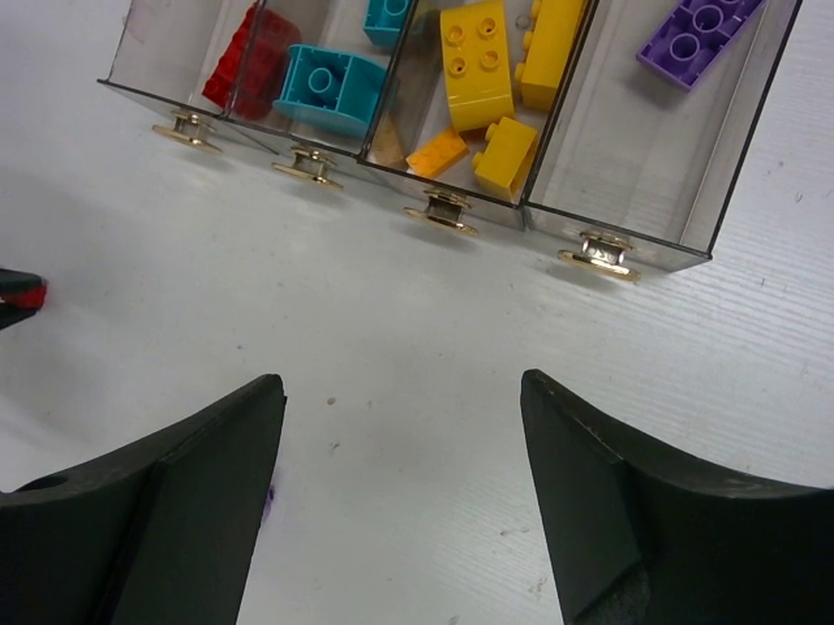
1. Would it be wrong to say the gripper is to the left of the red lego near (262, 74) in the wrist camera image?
yes
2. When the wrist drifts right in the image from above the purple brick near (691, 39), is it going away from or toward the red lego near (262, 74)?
away from
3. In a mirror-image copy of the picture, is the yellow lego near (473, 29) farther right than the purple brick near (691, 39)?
yes
